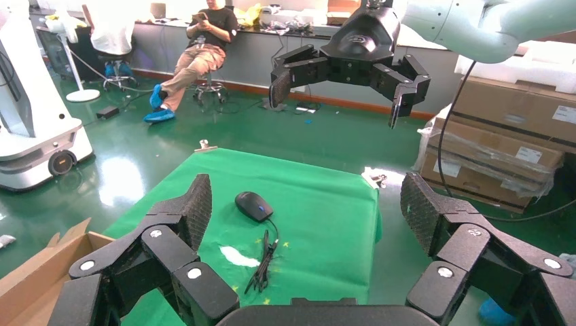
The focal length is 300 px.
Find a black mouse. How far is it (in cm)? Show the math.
Pixel: (253, 205)
Edge pixels: (245, 214), (262, 197)
Size in pixels = sqrt((262 - 245)^2 + (214 - 197)^2) = 24 px
Physical size ≈ 5.8 cm
Depth = focal length * physical size / size in pixels = 300 * 5.8 / 24 = 72.5 cm
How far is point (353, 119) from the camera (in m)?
2.96
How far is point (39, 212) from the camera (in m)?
1.73
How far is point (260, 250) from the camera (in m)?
0.64
